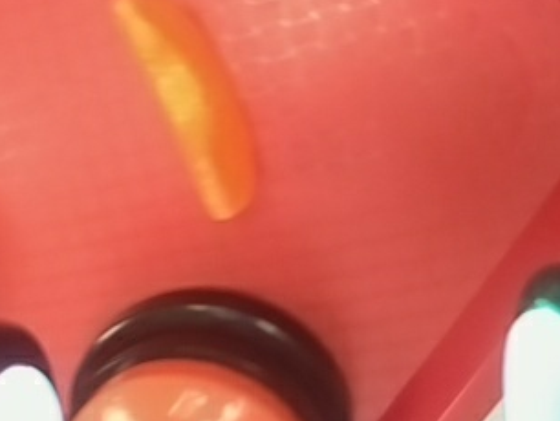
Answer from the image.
Input: please estimate depth for the point at <412, 63>
Report lengths in mm.
Output: Approximately 162 mm
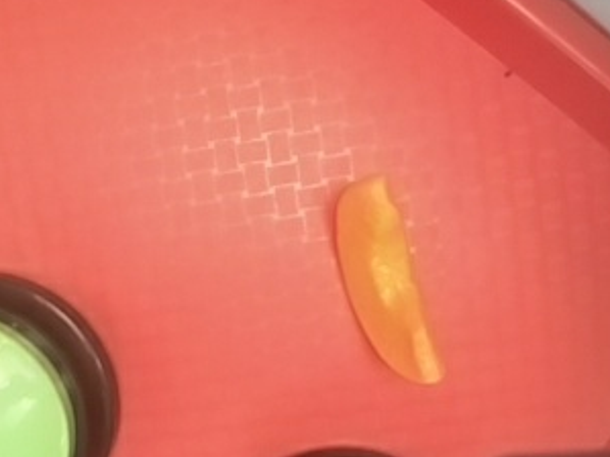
Input: please estimate depth for the point at <302, 421>
Report lengths in mm.
Output: Approximately 222 mm
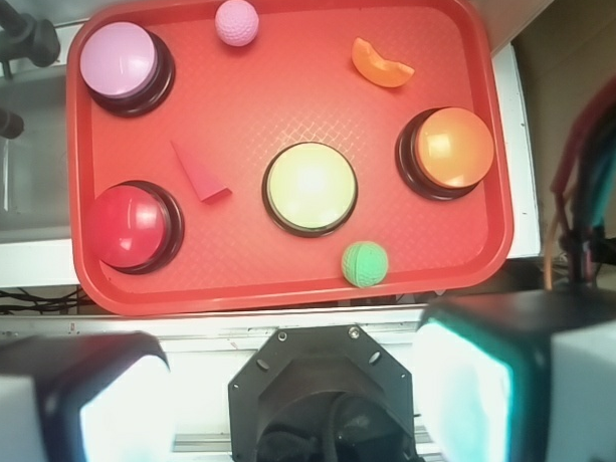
Input: please estimate depth for the point at <469, 279>
Report lengths in mm.
Output: Approximately 320 mm
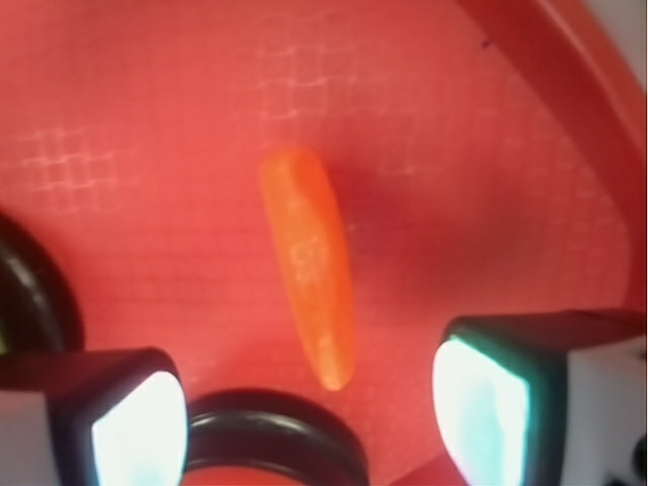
Input: please estimate depth for the point at <605, 247>
Report lengths in mm.
Output: Approximately 100 mm
